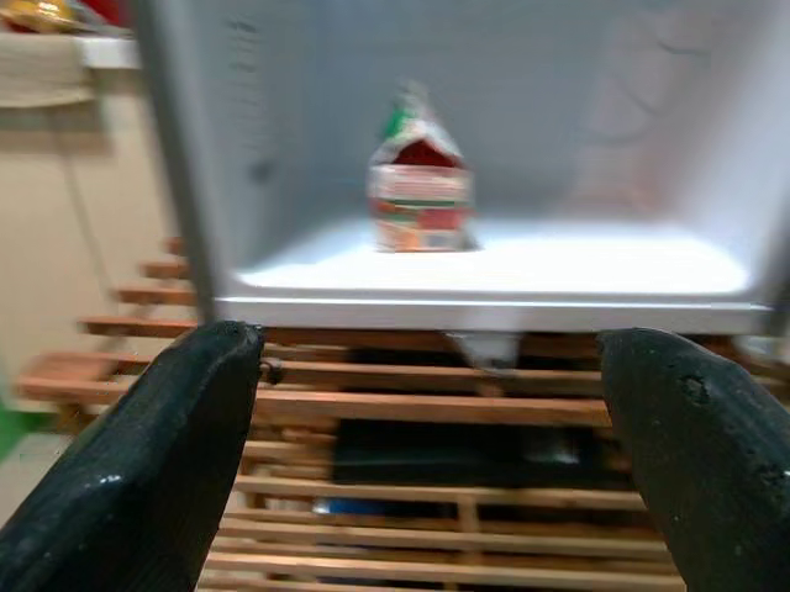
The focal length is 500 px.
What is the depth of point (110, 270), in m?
0.833
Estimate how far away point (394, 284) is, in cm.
33.5
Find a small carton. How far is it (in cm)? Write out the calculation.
Position in the image: (417, 178)
Edges: (369, 167), (464, 167)
Apparent size = 464 − 369 = 95 px
Actual size ≈ 6.4 cm
Depth = focal length × actual size / apparent size = 500 × 6.4 / 95 = 33.7 cm
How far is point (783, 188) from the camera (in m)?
0.300
